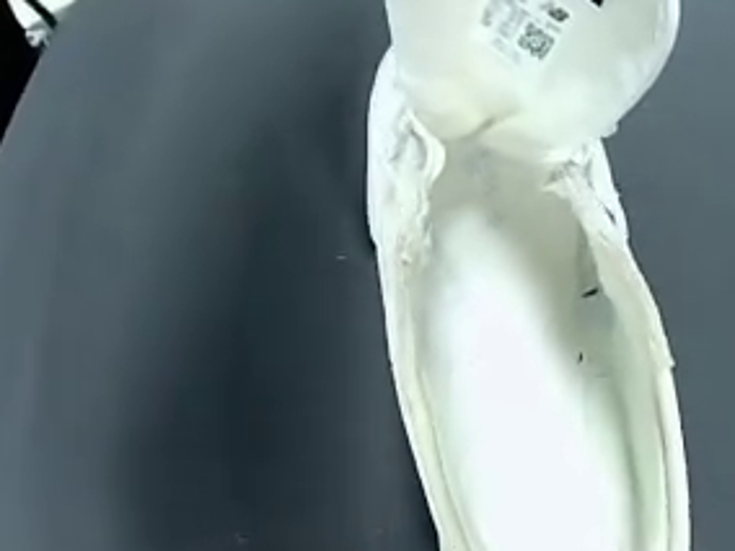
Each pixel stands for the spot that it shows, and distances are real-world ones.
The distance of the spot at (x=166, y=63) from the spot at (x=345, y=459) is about 31.8 centimetres.
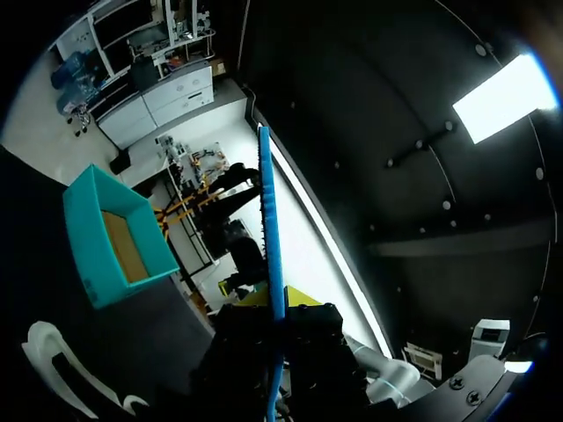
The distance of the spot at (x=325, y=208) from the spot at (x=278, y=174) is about 110.0 centimetres.
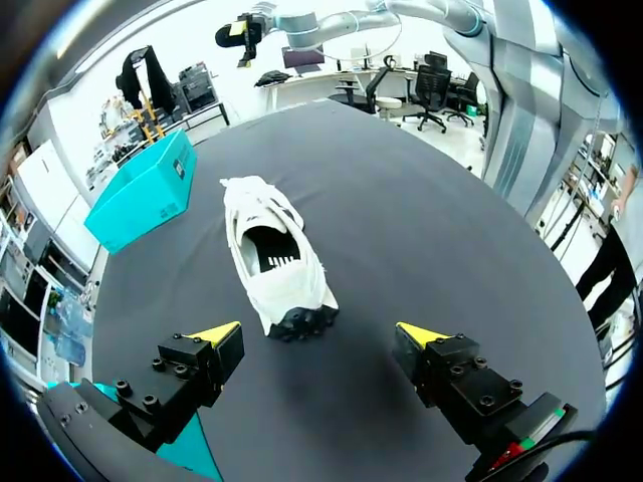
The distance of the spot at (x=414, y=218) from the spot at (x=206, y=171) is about 57.1 centimetres.
